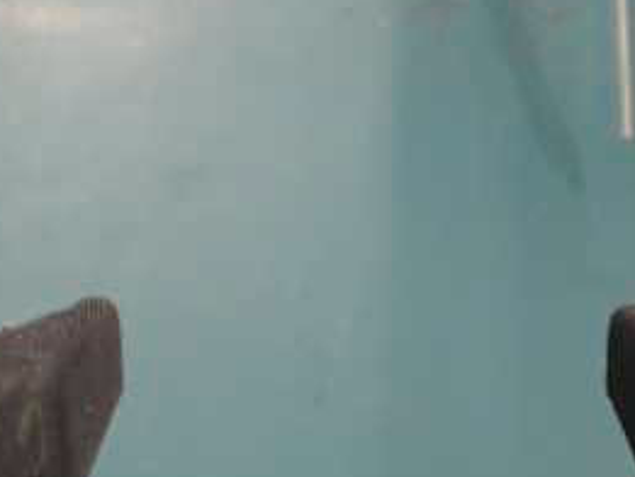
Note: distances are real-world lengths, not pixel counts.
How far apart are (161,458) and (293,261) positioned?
0.054m

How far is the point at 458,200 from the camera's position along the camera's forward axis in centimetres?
33.8

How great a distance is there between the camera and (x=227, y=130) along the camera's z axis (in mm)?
348

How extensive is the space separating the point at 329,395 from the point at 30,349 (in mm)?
166

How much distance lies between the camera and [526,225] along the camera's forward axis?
0.335 metres

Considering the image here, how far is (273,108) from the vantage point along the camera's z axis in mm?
352

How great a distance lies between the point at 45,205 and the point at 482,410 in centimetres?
10.4

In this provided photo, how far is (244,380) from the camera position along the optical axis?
1.014 ft

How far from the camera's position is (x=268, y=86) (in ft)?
1.168

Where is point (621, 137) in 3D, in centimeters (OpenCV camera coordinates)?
(6.9, -2.3, 35.1)

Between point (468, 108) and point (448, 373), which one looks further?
point (468, 108)

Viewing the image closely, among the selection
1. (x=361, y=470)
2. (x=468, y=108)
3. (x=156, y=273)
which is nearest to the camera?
(x=361, y=470)

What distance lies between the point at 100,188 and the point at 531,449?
108 millimetres

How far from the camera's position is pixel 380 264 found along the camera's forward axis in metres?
0.327

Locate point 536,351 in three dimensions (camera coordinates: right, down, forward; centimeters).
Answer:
(4.5, 2.3, 31.6)

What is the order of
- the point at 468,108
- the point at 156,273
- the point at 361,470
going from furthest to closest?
the point at 468,108 > the point at 156,273 > the point at 361,470

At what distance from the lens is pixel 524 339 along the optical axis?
317 millimetres

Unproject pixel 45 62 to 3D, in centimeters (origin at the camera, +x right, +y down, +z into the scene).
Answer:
(-6.3, -4.1, 35.8)

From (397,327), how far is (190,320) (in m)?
0.042

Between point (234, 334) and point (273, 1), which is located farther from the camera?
point (273, 1)

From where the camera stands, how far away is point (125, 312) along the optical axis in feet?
1.044

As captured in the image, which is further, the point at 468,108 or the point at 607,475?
the point at 468,108

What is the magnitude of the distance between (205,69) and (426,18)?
55mm
